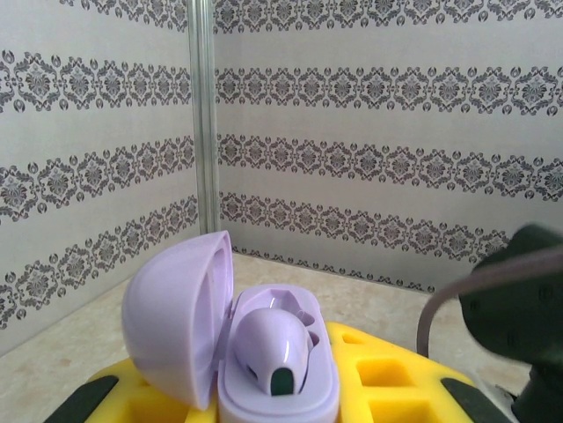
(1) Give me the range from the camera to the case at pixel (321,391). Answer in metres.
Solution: 0.06 m
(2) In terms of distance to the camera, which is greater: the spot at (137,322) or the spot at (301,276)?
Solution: The spot at (301,276)
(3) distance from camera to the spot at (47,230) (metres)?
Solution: 0.48 m
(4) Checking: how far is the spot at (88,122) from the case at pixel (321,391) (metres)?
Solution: 0.57 m
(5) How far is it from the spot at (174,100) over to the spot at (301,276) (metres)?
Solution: 0.42 m
